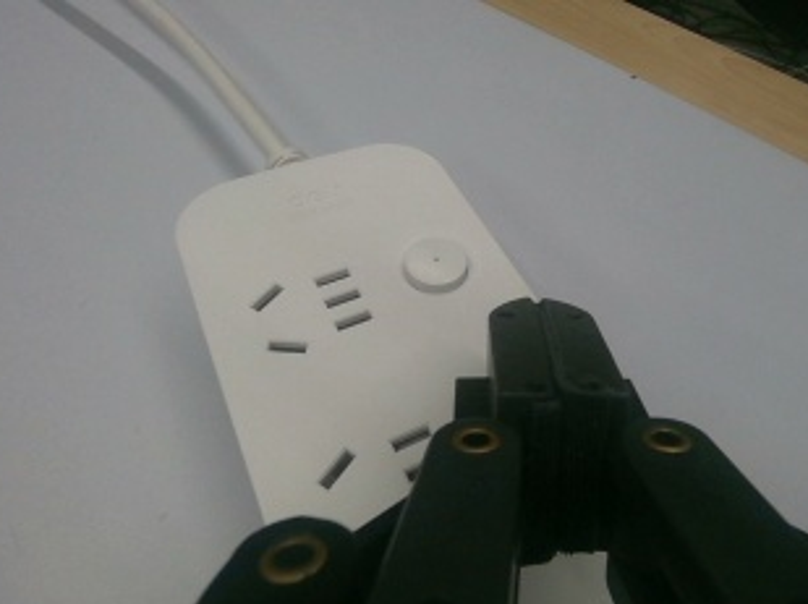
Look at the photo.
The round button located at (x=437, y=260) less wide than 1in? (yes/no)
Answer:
yes
